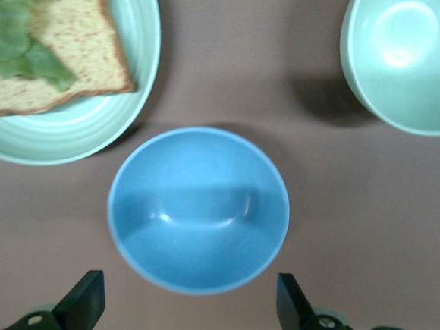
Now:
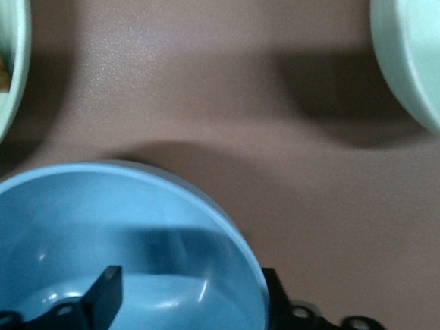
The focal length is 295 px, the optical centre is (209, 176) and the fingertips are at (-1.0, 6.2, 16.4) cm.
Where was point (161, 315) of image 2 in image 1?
[217, 233]
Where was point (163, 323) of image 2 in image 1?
[217, 237]
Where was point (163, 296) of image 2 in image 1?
[217, 221]
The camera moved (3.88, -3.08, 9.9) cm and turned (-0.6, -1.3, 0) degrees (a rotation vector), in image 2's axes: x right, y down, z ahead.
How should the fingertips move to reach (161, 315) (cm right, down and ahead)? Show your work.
In image 1: (217, 233)
Lens distortion: small
Corrected for the turn = (217, 233) rotated by (0.6, 1.3, 0) degrees = (224, 230)
Disparity in y = 230 - 315 = -85 px
Pixels from centre = 230 - 176 = 54 px
Depth = (focal length × move down - pixels from centre × move ahead) / disparity = (295 × (-3.08) - 54 × 9.9) / (-85) = (-908.6 - 534.6) / (-85) = -1443.2 / (-85) = 17.0 cm
Right of the camera = (x - centre x) × depth / focal length = (161 - 209) × 17.0 / 295 = -2.8 cm
Down from the camera = (y - centre y) × depth / focal length = (315 - 176) × 17.0 / 295 = 8.0 cm
From the fingertips = (right, down, depth) - fingertips = (-2.8, 8.0, 17.0) - (-1.0, 6.2, 16.4) = (-1.8, 1.8, 0.6) cm
Between the fingers? maybe
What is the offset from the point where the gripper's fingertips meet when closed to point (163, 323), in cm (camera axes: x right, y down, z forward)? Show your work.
In image 1: (217, 237)
Lens distortion: small
Corrected for the turn = (217, 237) rotated by (0.6, 1.3, 0) degrees = (224, 234)
Disparity in y = 234 - 323 = -89 px
Pixels from centre = 234 - 176 = 58 px
Depth = (focal length × move down - pixels from centre × move ahead) / disparity = (295 × (-3.08) - 58 × 9.9) / (-89) = (-908.6 - 574.2) / (-89) = -1482.8 / (-89) = 16.7 cm
Right of the camera = (x - centre x) × depth / focal length = (163 - 209) × 16.7 / 295 = -2.6 cm
Down from the camera = (y - centre y) × depth / focal length = (323 - 176) × 16.7 / 295 = 8.3 cm
From the fingertips = (right, down, depth) - fingertips = (-2.6, 8.3, 16.7) - (-1.0, 6.2, 16.4) = (-1.6, 2.1, 0.3) cm
Between the fingers? no
